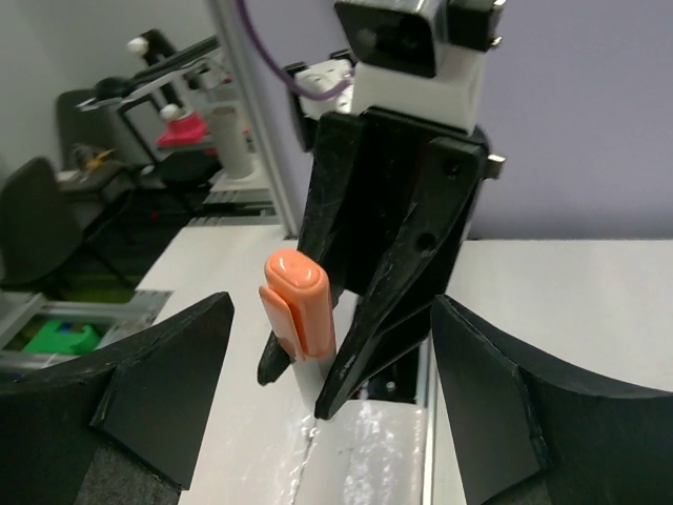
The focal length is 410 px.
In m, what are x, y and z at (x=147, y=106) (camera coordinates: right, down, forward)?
(-0.871, -0.628, 1.801)

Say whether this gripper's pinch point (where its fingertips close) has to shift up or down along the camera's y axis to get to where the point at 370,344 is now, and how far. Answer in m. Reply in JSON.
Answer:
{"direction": "down", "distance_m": 0.021}

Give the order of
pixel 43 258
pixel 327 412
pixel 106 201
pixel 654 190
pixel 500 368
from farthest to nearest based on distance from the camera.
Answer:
1. pixel 106 201
2. pixel 43 258
3. pixel 654 190
4. pixel 327 412
5. pixel 500 368

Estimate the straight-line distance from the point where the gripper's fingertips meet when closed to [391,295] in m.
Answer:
0.034

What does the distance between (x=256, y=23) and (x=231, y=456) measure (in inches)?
24.87

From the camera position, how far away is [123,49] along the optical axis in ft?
7.098

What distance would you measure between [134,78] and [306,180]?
37.5cm

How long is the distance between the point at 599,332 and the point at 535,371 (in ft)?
2.023

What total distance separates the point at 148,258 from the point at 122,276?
17.1cm

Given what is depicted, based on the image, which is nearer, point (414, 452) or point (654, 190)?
point (414, 452)

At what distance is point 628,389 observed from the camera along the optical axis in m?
0.068

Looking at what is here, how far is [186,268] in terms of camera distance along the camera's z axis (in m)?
0.865

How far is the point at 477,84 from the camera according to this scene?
7.15 inches

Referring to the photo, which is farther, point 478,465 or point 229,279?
point 229,279

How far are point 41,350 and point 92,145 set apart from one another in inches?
79.11

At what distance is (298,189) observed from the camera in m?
0.832

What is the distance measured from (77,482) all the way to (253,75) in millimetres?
695

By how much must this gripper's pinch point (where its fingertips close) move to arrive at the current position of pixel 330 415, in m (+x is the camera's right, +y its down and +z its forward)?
(0.000, 0.049, 0.020)

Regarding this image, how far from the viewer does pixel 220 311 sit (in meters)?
0.138

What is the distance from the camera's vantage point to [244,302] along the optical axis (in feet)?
2.490

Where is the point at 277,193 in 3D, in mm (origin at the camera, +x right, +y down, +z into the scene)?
(-136, -112, 817)

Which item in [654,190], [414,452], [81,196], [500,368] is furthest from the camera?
[81,196]

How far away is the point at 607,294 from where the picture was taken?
2.100 ft

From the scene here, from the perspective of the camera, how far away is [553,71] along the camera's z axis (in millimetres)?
606

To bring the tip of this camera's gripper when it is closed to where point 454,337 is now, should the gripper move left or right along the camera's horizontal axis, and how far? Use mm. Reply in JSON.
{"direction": "right", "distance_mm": 37}

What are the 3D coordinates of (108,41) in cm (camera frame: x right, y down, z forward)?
(-124.8, -109.5, 214.8)

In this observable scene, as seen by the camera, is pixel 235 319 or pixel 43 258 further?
pixel 43 258
